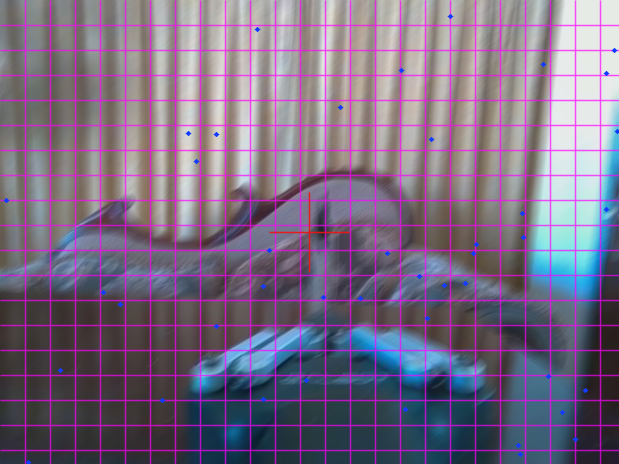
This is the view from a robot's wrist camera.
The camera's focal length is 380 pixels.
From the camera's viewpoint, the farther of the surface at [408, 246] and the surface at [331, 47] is the surface at [331, 47].
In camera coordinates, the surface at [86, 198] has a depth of 7.6 feet.
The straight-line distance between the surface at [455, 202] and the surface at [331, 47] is 4.0 feet.
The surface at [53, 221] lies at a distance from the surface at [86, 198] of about 0.8 feet.
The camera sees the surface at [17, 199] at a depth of 7.3 feet.
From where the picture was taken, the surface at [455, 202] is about 8.0 feet away.
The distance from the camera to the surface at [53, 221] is 7.6 feet.
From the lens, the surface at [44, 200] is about 7.5 feet away.
